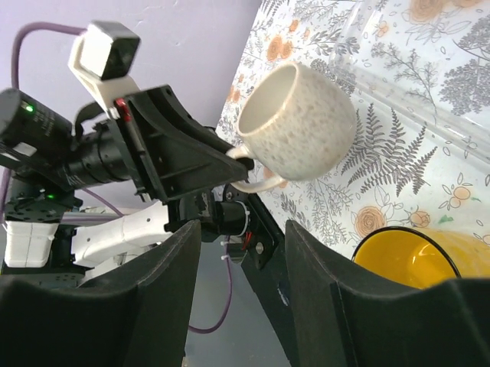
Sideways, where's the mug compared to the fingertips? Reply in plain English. With respect to the gripper tips, the lateral displacement of the mug is 44 mm to the right.
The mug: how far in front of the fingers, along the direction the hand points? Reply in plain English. The approach depth from the fingertips to the mug is about 101 mm.
